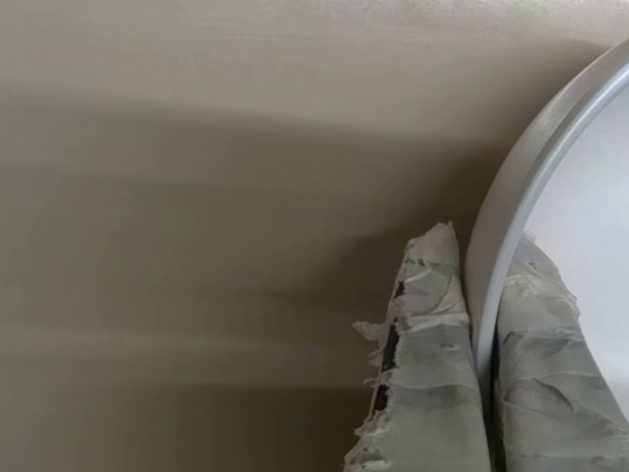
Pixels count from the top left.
### Give me the depth of the spot at (202, 427). [cm] Just the number.
16.6

### How far off is the spot at (364, 303) from whoever took this picture in cm? Just the number.
16.1

### Give me the range from the camera to the spot at (507, 51). [cm] Just the number.
14.9

### Depth of the spot at (312, 207) from the viewer in cm? Just the number.
15.5

### What's the camera depth reading for the spot at (160, 340) in cm? Just the number.
16.0

